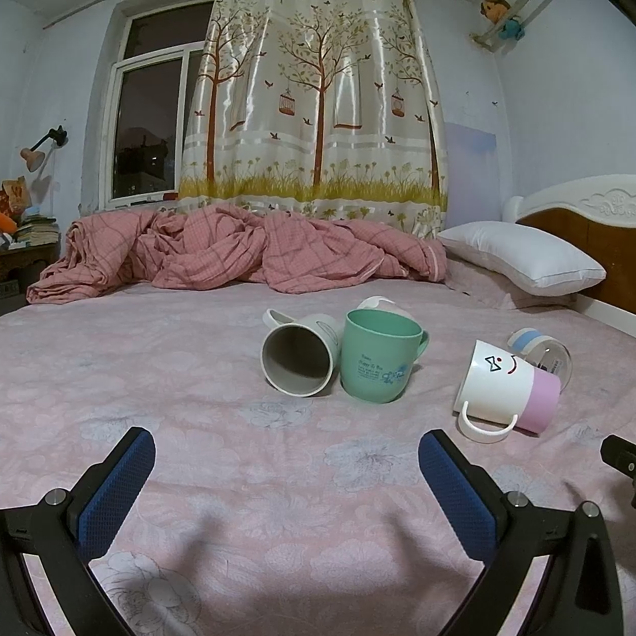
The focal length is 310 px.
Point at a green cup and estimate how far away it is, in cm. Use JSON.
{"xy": [383, 345], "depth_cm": 29.8}
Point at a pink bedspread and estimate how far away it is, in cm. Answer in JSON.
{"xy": [214, 246], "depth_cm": 92.8}
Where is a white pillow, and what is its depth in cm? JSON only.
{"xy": [544, 264], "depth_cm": 61.7}
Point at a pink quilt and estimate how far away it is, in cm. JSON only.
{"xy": [287, 528], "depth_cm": 16.0}
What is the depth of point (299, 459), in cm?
22.8
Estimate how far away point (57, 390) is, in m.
0.301
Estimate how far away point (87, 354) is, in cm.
41.5
